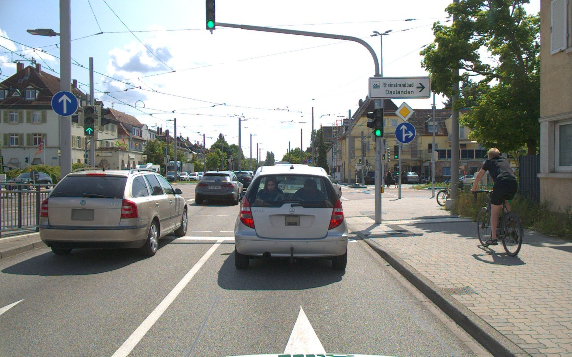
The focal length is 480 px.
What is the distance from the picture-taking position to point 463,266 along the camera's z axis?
23.3 ft

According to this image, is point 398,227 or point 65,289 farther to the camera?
point 398,227

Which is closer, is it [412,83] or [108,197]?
[108,197]

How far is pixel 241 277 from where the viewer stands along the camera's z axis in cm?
677

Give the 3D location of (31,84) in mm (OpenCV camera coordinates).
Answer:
(-36685, -12297, 67971)

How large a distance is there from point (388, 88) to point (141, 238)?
890 centimetres

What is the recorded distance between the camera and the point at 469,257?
25.4 feet

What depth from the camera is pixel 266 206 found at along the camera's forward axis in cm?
683

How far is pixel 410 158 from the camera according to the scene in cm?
6590

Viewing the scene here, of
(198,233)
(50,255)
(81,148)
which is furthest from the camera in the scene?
(81,148)

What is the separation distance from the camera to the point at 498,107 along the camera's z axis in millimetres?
15546

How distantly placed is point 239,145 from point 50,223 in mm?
62329

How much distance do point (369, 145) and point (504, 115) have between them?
1919 inches

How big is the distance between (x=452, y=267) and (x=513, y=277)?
3.01 feet

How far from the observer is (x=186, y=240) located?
1012 centimetres

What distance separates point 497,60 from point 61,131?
6171 centimetres

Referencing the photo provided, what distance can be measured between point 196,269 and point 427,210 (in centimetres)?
1159

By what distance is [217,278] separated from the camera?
6882 millimetres

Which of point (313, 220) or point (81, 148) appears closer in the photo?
point (313, 220)

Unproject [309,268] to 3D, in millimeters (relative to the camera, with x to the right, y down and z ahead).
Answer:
(285, 1348, 7320)

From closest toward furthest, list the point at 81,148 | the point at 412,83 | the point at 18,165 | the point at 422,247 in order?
the point at 422,247
the point at 412,83
the point at 18,165
the point at 81,148

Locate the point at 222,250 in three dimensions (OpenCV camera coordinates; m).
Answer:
(-1.28, 1.36, 9.12)

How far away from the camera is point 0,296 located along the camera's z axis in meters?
5.71
